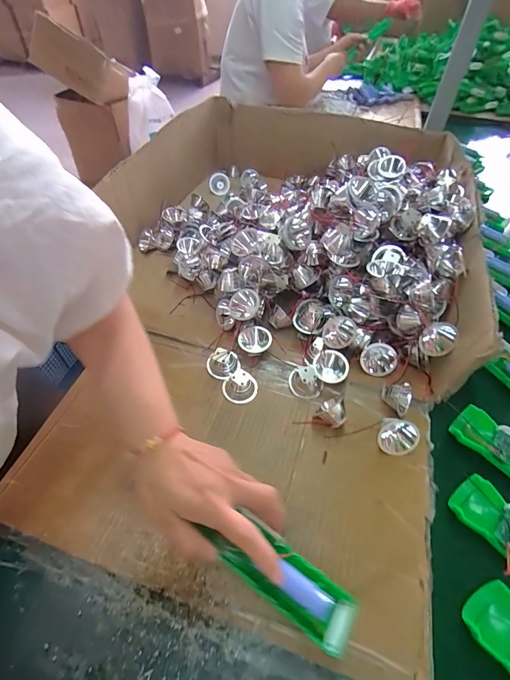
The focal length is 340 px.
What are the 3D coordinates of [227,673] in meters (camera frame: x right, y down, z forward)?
(-0.022, 0.265, 0.268)

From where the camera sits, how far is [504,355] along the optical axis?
43.7 centimetres

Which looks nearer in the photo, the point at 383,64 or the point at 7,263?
the point at 7,263

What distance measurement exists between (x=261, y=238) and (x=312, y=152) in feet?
1.186

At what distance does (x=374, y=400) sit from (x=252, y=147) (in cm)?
59.6

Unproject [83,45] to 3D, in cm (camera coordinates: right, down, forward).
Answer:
(-55.2, -94.9, 108.5)

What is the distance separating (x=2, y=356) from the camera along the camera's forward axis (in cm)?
19.0

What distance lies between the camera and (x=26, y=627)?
285 mm

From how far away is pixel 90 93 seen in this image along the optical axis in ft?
3.966

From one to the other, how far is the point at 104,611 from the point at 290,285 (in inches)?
16.15

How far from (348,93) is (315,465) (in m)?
1.105

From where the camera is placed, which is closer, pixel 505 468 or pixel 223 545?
pixel 223 545

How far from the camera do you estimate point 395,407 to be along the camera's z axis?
40.5 centimetres

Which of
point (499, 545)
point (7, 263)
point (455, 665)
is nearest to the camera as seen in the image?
point (7, 263)

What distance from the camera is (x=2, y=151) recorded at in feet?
0.527

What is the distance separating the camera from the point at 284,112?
26.53 inches

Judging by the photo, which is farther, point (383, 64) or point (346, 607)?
point (383, 64)

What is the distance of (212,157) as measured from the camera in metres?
0.760

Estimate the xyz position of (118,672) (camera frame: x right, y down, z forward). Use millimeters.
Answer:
(-109, 266, 269)

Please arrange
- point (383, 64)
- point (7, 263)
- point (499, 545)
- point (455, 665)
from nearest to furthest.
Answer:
point (7, 263) < point (499, 545) < point (455, 665) < point (383, 64)

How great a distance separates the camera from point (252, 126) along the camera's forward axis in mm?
696

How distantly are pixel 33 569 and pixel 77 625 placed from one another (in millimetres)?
67

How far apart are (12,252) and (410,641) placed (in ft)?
1.284
